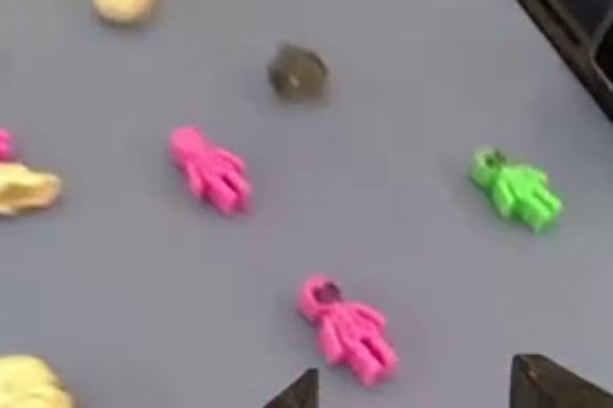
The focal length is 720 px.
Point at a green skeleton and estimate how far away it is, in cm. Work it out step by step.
Pixel: (527, 201)
Edge pixels: (471, 170), (558, 210)
Span in pixels = sqrt((558 - 471)^2 + (210 - 170)^2) = 96 px
Real span ≈ 3.4 cm
Distance = focal length * real span / span in pixels = 720 * 3.4 / 96 = 25.5 cm
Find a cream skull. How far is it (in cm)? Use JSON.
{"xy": [16, 402], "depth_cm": 17.1}
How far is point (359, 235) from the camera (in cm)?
24.1
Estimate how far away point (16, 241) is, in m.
0.221
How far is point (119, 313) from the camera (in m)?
0.210
